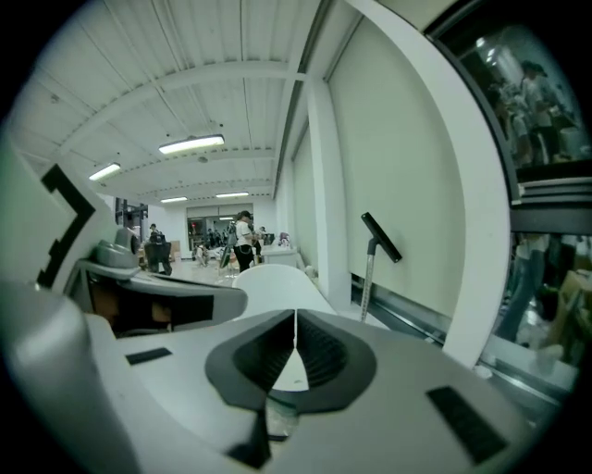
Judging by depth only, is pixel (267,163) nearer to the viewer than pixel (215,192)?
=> yes
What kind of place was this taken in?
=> It is a large indoor room with white walls, a ribbed white ceiling and people working in the background.
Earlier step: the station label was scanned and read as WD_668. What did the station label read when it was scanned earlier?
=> The station label read WD_668.
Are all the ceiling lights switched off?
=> No, they are lit.
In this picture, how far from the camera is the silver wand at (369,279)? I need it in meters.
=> 0.57
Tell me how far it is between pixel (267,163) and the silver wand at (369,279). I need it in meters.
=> 4.01
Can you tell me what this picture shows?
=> A fisheye view over a pale grey and black gripper shows a bright indoor workspace with people in the background, a pale panel on the wall, and a thin pole with a black bar-shaped head standing on the right.
